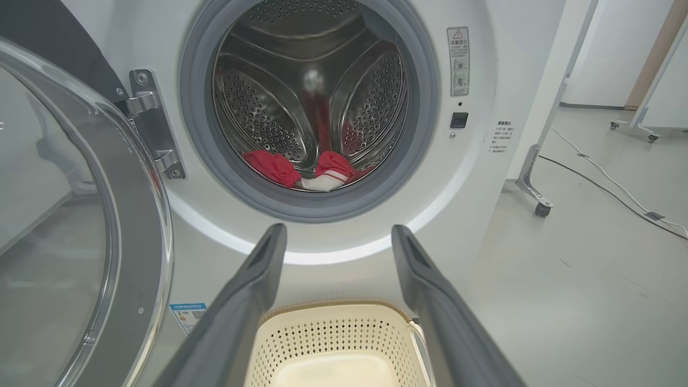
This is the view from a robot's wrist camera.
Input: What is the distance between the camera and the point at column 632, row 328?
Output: 564 mm
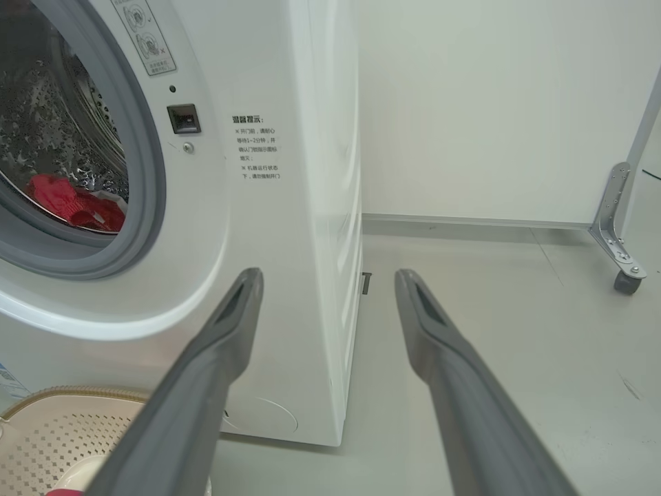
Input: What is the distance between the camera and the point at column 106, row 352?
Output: 387 mm
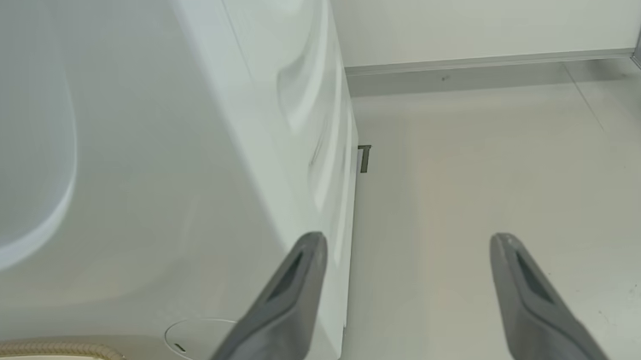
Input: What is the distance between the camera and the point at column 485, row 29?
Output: 733 mm
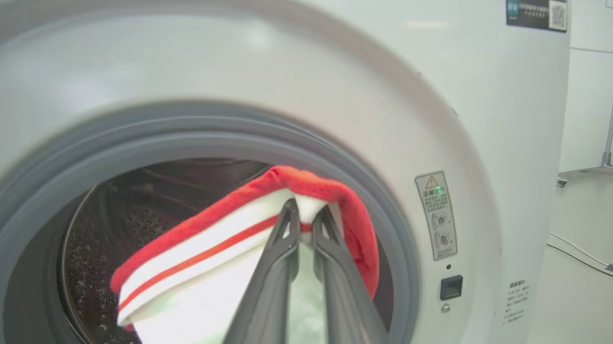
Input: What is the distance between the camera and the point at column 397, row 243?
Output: 180 mm
